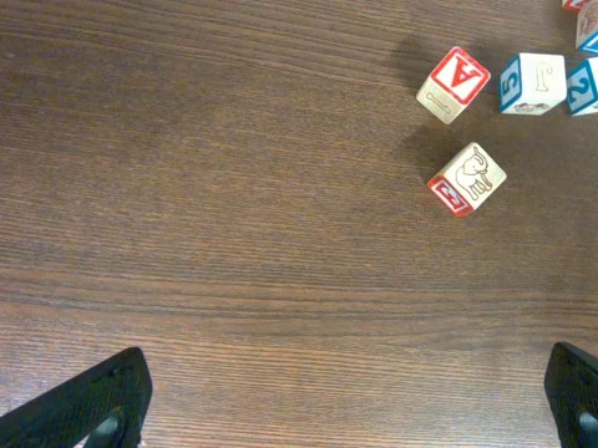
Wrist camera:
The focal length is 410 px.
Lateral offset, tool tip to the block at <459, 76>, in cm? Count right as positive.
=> +6.7
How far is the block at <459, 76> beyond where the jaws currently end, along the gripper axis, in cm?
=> 19.5
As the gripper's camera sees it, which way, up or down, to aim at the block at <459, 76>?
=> up
